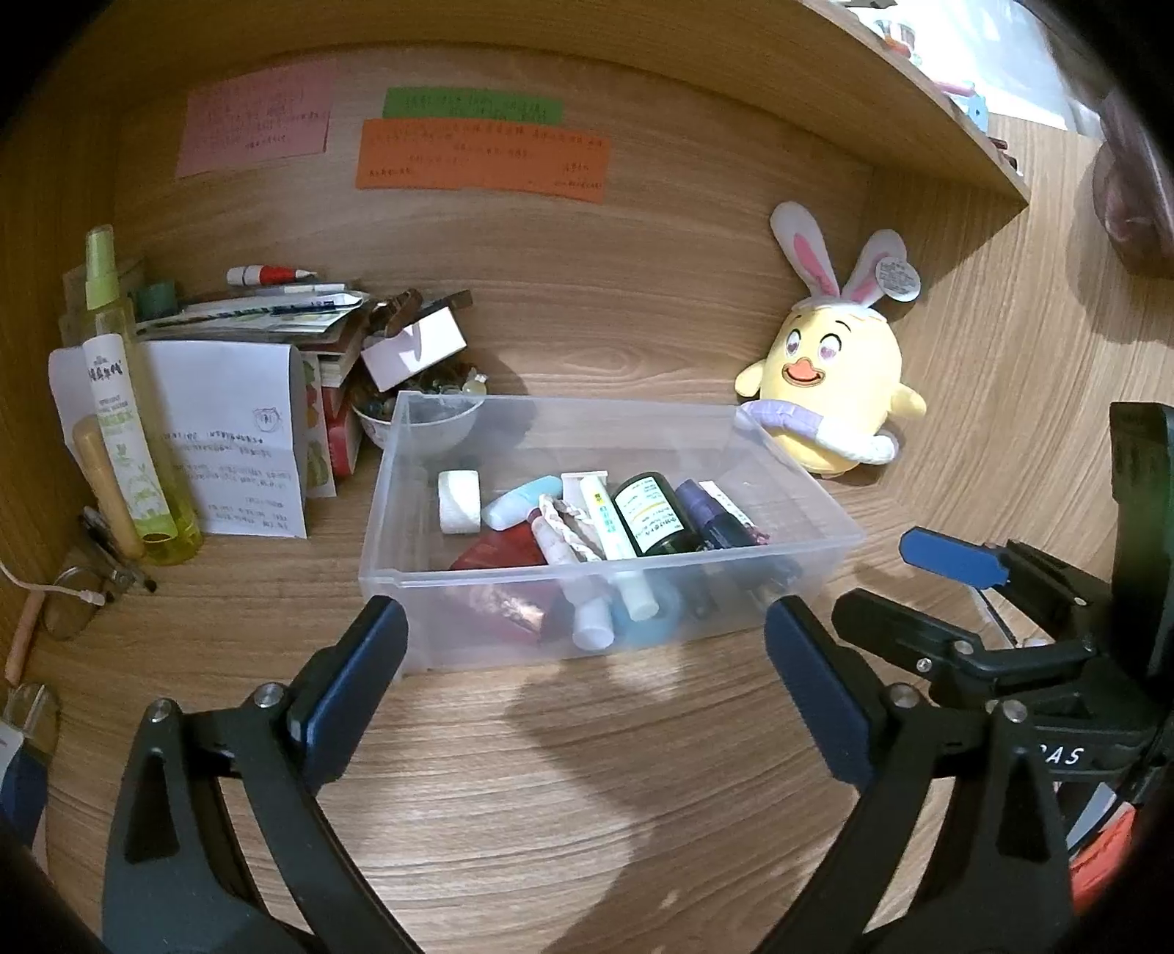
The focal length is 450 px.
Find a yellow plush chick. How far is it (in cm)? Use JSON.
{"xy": [829, 385], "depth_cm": 35.9}
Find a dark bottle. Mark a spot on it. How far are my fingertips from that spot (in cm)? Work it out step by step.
Where the fingertips would meet: pixel (586, 594), depth ≈ 13.1 cm
Dark bottle: pixel (654, 518), depth ≈ 25.8 cm
Ahead = object depth - fingertip depth = 25.8 - 13.1 = 12.7 cm
Right of the fingertips ≈ 3.9 cm
Down from the fingertips ≈ -1.1 cm
Distance = √(ahead² + right² + down²) = √(12.7² + 3.9² + (-1.1)²) = 13.3 cm
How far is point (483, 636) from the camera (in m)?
0.19
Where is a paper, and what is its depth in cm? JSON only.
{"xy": [401, 153], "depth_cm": 26.7}
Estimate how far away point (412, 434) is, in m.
0.29
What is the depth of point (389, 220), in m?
0.30
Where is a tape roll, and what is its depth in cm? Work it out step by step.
Position in the image: (458, 488)
Edge pixels: (458, 470), (461, 533)
Size in the image = √((461 - 458)² + (533 - 470)²) = 63 px
Real size ≈ 3.8 cm
Depth = focal length × real size / size in the image = 450 × 3.8 / 63 = 27.1 cm
